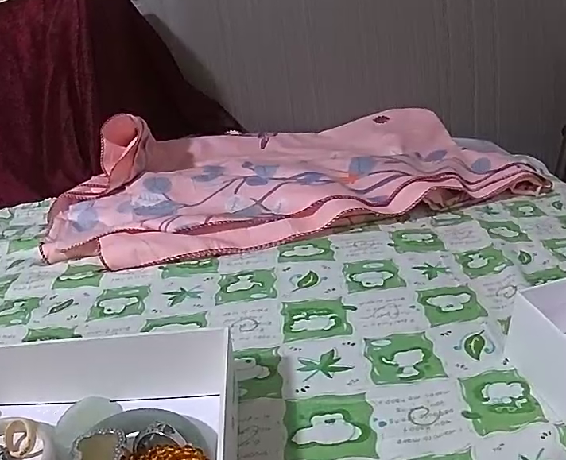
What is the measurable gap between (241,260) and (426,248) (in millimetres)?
153

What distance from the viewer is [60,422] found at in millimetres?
229

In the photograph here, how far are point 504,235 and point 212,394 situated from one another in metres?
0.301

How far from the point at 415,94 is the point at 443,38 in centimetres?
11.1

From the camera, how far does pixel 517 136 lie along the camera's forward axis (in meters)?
0.784

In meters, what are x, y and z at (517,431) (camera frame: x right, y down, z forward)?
(0.122, 0.093, 0.211)

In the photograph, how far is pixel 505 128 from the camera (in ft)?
2.562

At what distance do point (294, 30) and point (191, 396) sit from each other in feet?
2.092

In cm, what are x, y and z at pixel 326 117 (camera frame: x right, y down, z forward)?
(7.3, -18.6, 78.6)

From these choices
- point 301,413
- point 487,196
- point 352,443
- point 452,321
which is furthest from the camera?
point 487,196

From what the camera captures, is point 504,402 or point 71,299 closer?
point 504,402

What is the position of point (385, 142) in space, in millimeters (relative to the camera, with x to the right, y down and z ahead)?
(141, -124, 661)

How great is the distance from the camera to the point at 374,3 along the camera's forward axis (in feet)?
2.344

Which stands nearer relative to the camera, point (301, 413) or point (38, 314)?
point (301, 413)

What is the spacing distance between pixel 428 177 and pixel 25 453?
41.5 cm

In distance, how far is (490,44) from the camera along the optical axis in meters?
0.730

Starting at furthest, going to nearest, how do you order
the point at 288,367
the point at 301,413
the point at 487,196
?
the point at 487,196 > the point at 288,367 > the point at 301,413

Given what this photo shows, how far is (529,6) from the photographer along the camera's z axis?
2.294 ft

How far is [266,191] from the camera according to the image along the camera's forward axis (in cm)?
47.5

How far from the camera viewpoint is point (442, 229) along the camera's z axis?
1.413ft

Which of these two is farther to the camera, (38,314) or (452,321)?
(38,314)

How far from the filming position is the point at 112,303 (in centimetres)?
34.7

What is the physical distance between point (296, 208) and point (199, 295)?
13.5 centimetres
